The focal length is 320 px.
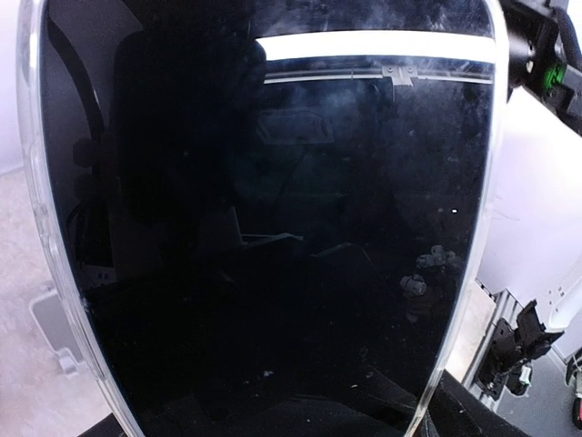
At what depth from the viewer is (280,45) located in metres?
0.05

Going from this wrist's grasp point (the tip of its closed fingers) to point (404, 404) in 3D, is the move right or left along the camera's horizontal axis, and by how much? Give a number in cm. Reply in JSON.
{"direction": "right", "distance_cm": 2.7}

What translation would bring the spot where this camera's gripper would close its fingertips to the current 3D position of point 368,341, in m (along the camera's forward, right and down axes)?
(-0.030, 0.015, -0.025)

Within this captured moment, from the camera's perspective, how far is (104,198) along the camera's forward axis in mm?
48

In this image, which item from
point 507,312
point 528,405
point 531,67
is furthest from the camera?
point 507,312

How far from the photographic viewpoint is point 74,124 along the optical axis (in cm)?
4.5

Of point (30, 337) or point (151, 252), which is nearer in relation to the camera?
point (151, 252)

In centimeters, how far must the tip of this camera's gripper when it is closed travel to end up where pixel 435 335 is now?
5.0

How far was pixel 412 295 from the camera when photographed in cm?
6.1

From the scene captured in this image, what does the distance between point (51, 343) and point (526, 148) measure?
817mm

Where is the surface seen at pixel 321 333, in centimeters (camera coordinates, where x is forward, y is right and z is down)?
(6.2, 0.6, 2.3)

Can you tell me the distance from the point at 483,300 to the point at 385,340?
2.235 ft

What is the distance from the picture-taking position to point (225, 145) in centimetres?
4.9

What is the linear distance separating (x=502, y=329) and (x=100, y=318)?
0.71 meters

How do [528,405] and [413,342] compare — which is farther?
[528,405]

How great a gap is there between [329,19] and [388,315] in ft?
0.19

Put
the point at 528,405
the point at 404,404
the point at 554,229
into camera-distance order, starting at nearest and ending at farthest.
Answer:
the point at 404,404 < the point at 528,405 < the point at 554,229

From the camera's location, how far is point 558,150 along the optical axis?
1.565 ft

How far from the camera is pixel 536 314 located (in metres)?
0.40

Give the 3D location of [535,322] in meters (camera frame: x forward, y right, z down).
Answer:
(0.397, 0.393, 0.168)

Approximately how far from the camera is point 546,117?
47.5cm

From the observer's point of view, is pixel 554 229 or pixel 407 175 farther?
pixel 554 229

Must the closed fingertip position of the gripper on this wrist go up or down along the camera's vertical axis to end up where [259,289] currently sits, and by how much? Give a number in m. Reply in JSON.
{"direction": "up", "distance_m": 0.038}

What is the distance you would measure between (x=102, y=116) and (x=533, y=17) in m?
0.25

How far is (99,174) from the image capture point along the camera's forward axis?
4.7 cm

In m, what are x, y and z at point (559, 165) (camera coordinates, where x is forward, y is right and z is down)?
(0.484, 0.540, -0.108)
